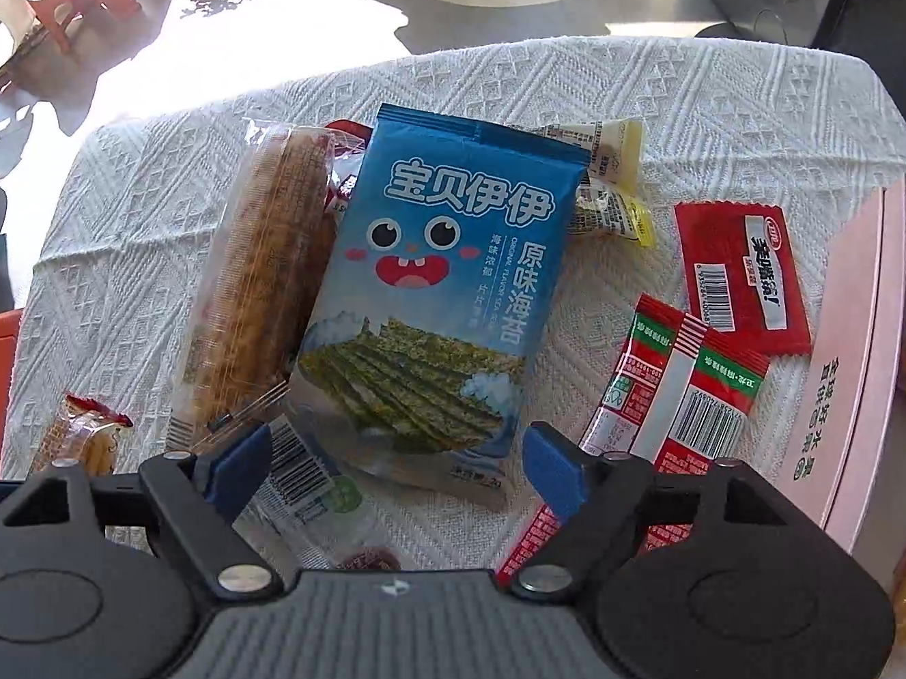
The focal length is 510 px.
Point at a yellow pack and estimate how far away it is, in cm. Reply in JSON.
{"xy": [605, 190], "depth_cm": 21.0}
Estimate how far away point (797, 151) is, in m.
0.210
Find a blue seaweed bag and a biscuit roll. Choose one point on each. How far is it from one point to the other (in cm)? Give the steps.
Blue seaweed bag: at (437, 293), depth ≈ 19.1 cm
Biscuit roll: at (260, 286), depth ≈ 20.0 cm
Difference in the image plane ≈ 7.0 cm
Depth difference = 20.0 − 19.1 = 0.9 cm
Distance = √(difference in the image plane² + depth difference²) = √(7.0² + 0.9²) = 7.1 cm
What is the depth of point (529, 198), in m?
0.193
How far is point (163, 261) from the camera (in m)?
0.265
